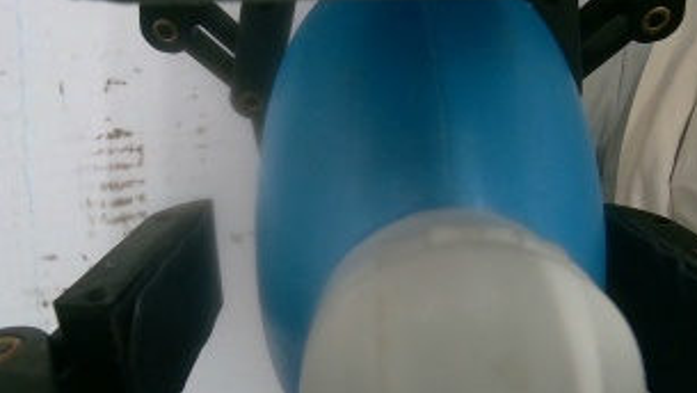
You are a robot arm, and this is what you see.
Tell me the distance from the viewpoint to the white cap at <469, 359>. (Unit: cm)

4.1 centimetres

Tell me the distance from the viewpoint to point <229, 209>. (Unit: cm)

33.6 centimetres

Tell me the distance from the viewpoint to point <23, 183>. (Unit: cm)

33.3 centimetres

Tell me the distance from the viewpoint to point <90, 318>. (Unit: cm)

8.0 centimetres

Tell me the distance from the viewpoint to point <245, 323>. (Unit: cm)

33.8 centimetres

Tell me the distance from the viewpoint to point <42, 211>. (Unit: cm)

33.3 centimetres

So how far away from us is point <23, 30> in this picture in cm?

33.1 centimetres

